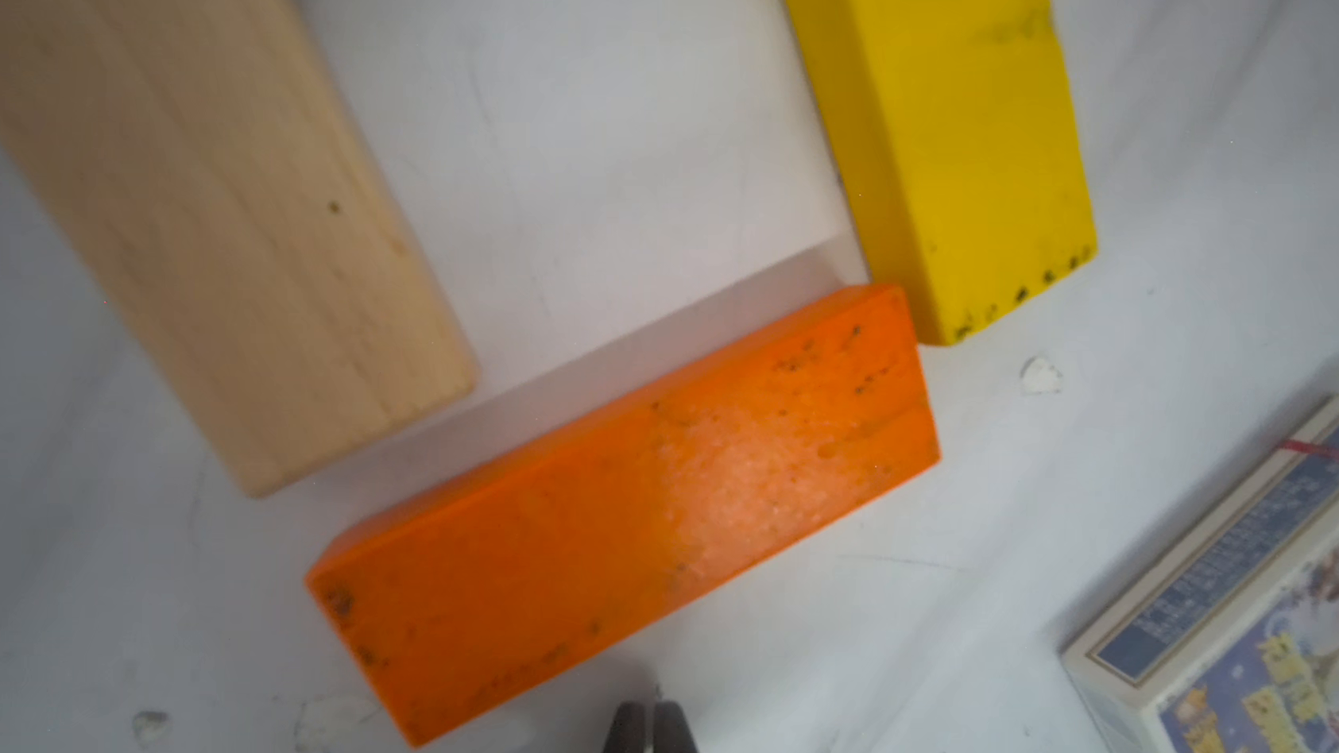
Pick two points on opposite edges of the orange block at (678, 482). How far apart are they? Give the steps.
Actual span ≈ 8.7 cm
Opposite edges: (353, 653), (918, 357)
Span in the image = √((918 - 353)² + (653 - 357)²) = 638 px
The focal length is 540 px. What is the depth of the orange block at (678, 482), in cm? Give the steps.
Distance from the camera = focal length · actual span / span in the image = 540 · 8.7 / 638 = 7.4 cm
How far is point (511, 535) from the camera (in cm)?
7.1
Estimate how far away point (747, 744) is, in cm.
10.5
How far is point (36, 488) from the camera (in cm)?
6.8
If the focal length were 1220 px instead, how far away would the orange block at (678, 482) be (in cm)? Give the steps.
Distance from the camera = focal length · actual span / span in the image = 1220 · 8.7 / 638 = 16.6 cm
